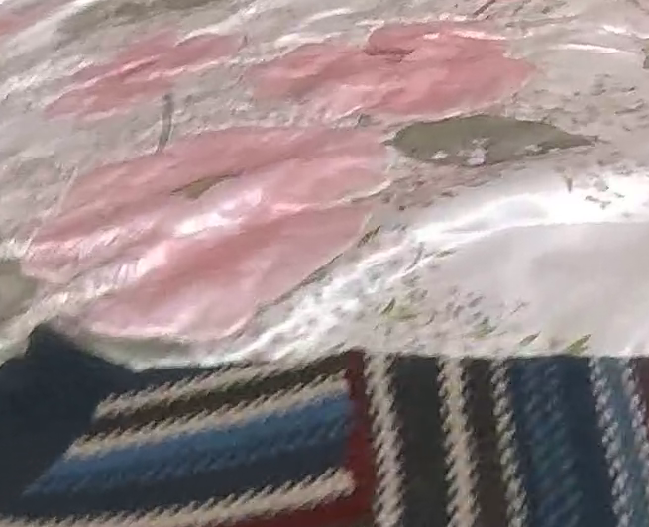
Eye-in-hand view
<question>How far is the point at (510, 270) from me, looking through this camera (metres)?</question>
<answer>0.267 m</answer>
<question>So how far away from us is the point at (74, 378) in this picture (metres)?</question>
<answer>0.255 m</answer>
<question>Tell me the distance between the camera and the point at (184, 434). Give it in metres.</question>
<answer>0.226 m</answer>
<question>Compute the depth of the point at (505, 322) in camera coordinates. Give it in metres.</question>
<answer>0.246 m</answer>
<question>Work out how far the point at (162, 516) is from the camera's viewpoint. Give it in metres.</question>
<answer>0.199 m</answer>
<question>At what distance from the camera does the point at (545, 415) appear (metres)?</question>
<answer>0.202 m</answer>
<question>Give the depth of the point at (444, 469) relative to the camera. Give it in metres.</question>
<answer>0.194 m</answer>
